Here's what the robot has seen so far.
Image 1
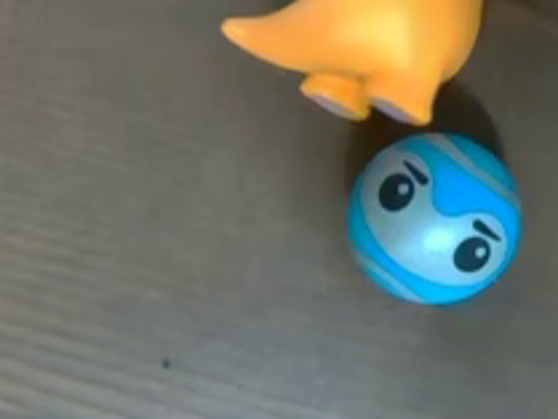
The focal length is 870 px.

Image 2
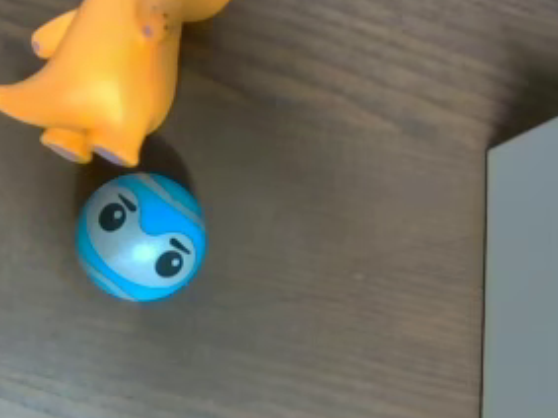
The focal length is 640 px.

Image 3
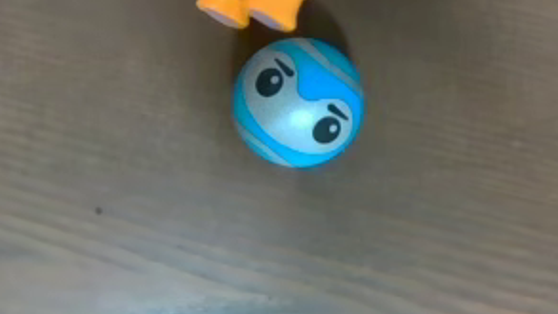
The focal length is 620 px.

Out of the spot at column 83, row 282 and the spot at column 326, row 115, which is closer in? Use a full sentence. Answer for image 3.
In the depth comparison of the spot at column 83, row 282 and the spot at column 326, row 115, the closer one is the spot at column 326, row 115.
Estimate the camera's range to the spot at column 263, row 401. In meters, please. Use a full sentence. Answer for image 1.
The spot at column 263, row 401 sits 0.324 m from the camera.
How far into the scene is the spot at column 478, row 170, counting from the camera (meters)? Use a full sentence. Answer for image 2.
Measured from the camera, the spot at column 478, row 170 is 0.379 m away.
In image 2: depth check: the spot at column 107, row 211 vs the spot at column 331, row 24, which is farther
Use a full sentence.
Of the spot at column 107, row 211 and the spot at column 331, row 24, the one with the larger depth is the spot at column 331, row 24.
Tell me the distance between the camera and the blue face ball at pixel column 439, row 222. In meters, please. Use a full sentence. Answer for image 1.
The depth of the blue face ball at pixel column 439, row 222 is 0.266 m.
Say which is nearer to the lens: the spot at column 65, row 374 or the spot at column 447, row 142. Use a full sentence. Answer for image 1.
Between the spot at column 447, row 142 and the spot at column 65, row 374, the nearer to the camera turns out to be the spot at column 447, row 142.
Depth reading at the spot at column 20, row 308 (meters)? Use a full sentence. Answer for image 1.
The spot at column 20, row 308 has a depth from the camera of 0.339 m.
